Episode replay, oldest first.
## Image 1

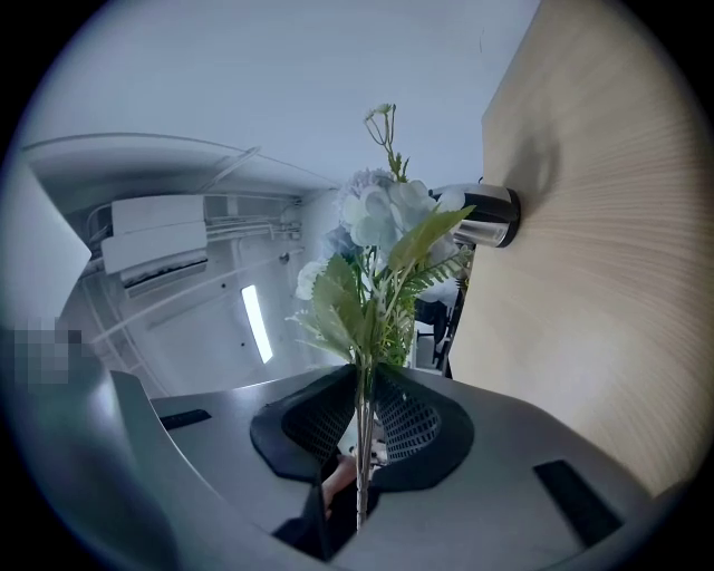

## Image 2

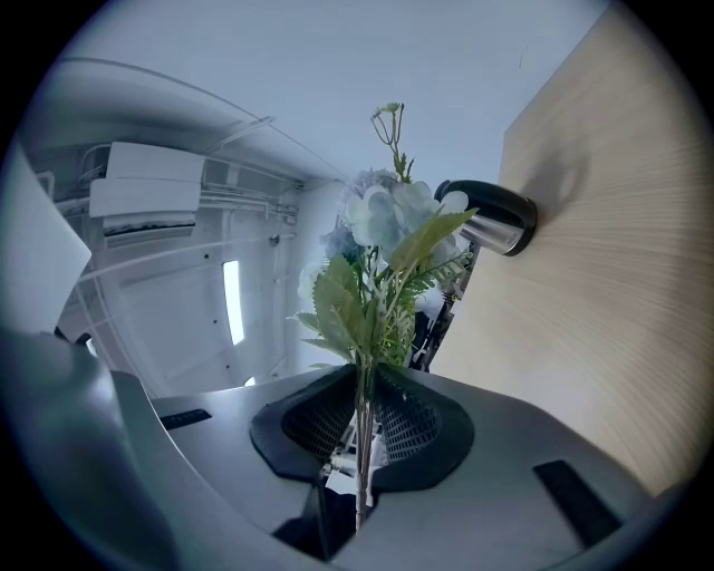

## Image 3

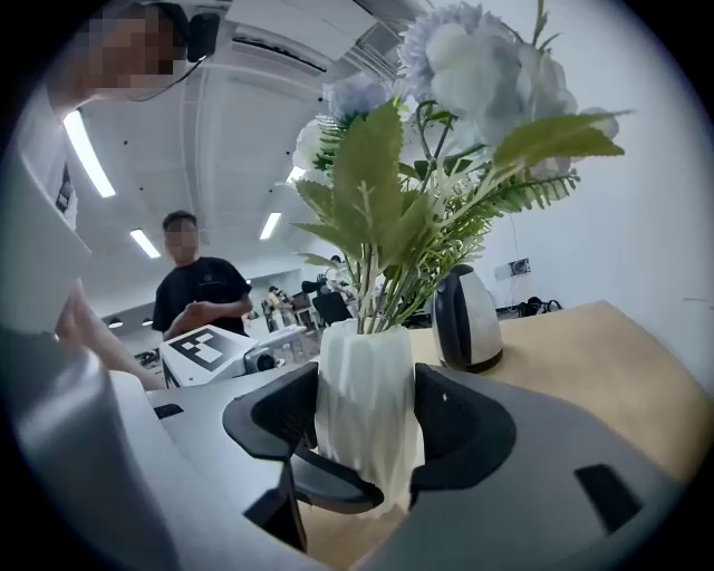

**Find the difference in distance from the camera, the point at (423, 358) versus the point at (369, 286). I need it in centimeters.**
approx. 31.0 cm

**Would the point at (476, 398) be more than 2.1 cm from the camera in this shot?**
yes

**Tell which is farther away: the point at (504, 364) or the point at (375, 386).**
the point at (504, 364)

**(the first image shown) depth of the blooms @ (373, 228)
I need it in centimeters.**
approx. 10.1 cm

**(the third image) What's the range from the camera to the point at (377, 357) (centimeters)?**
approx. 7.5 cm

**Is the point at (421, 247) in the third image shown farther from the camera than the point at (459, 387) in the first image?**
yes

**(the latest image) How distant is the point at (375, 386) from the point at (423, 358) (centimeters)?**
approx. 39.2 cm

